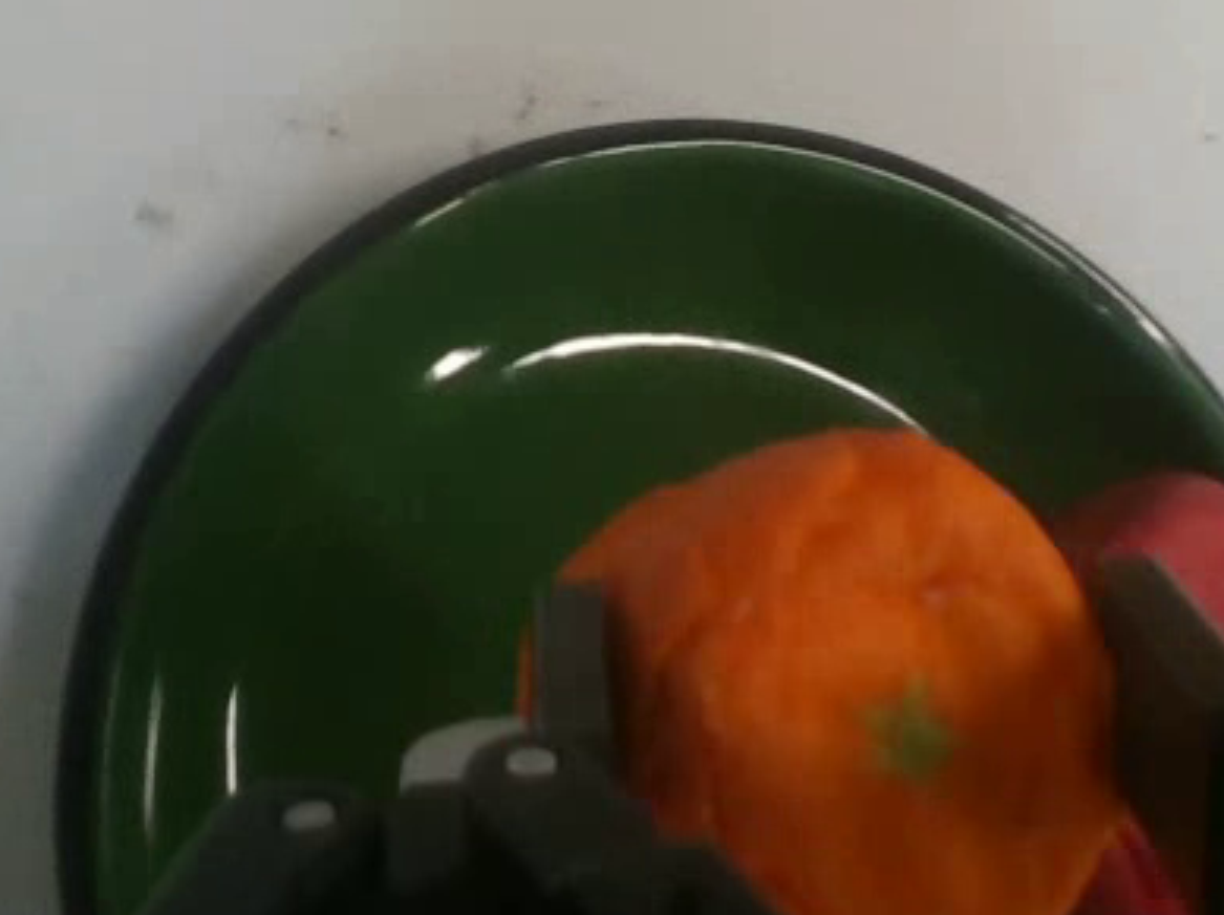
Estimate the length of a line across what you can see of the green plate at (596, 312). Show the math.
Real span ≈ 19.2 cm
Edge pixels: (81, 637), (1096, 271)
Span in pixels = √((1096 - 81)² + (637 - 271)²) = 1079 px
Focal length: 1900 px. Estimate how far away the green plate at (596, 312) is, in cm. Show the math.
Depth = focal length × real span / span in pixels = 1900 × 19.2 / 1079 = 33.8 cm
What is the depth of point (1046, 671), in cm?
17.0
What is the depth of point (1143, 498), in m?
0.320
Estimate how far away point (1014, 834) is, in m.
0.165
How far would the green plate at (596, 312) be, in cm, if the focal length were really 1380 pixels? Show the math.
Depth = focal length × real span / span in pixels = 1380 × 19.2 / 1079 = 24.6 cm
